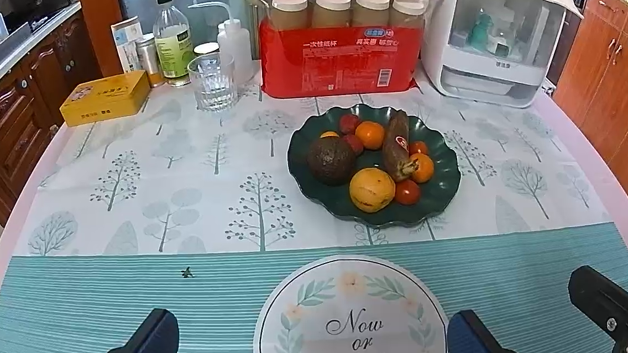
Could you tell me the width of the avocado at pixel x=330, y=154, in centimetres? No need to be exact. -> Best guess: 6 cm.
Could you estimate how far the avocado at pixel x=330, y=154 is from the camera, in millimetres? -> The depth is 410 mm.
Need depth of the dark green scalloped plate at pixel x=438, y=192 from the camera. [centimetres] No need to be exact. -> 43 cm from the camera.
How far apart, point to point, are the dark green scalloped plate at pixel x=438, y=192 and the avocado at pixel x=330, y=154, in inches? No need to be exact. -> Somewhere around 6 in.
